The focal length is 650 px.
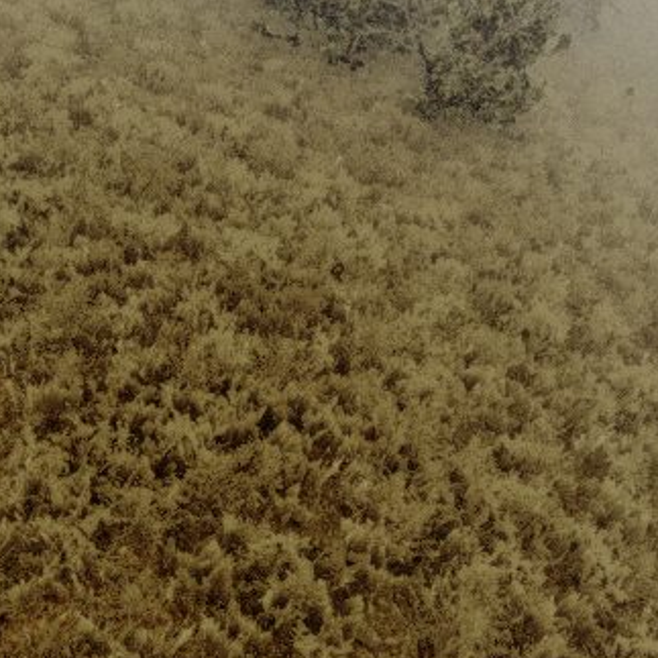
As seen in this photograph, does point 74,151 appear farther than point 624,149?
No

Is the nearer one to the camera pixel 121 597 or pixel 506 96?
pixel 121 597

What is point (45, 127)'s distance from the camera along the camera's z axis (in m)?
8.06

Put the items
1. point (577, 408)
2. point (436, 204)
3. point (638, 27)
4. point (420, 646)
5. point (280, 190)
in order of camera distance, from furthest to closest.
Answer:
point (638, 27), point (436, 204), point (280, 190), point (577, 408), point (420, 646)

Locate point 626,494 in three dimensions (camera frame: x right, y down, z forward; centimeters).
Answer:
(280, 149, 634)

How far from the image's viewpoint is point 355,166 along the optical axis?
935 cm

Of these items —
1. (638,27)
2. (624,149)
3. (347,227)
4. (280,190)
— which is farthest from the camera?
(638,27)

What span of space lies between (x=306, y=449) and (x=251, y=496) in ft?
2.20

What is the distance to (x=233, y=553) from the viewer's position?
17.6ft

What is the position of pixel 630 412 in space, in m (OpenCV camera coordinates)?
(3.38, 0.88, 7.41)

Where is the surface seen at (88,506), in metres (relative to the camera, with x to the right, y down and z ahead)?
(-1.71, 1.22, 5.02)

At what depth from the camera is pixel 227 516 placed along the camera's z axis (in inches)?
207

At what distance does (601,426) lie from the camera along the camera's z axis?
703cm

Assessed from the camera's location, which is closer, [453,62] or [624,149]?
[453,62]

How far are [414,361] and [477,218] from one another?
3304mm

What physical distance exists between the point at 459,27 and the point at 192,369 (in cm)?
644

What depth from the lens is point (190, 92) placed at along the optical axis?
9537mm

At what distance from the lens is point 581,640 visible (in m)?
5.63

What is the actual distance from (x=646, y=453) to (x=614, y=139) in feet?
25.7

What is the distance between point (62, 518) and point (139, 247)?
301 centimetres

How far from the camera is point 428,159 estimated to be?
32.2ft

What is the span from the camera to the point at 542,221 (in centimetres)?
914

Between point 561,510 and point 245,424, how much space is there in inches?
114
